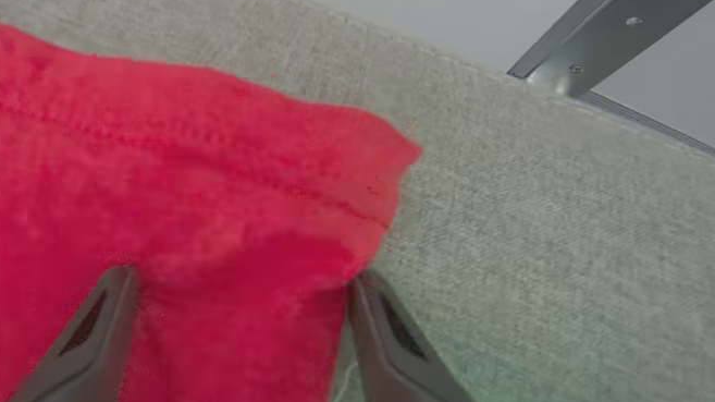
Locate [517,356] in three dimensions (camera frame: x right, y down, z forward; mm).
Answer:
(38, 38, 146)

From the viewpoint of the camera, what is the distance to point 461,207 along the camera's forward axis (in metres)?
0.150

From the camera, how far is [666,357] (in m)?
0.157

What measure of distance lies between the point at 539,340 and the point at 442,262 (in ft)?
0.100

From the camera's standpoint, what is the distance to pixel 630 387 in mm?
151

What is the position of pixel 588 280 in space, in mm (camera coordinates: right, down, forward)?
(59, 21, 158)

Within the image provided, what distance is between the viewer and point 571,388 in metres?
0.147

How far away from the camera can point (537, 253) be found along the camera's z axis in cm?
15.6

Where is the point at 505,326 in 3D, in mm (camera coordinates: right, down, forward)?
(36, 31, 147)

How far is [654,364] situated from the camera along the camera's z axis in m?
0.155

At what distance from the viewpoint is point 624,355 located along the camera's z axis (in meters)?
0.154

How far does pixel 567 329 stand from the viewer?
152 mm

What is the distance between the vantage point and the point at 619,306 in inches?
6.23
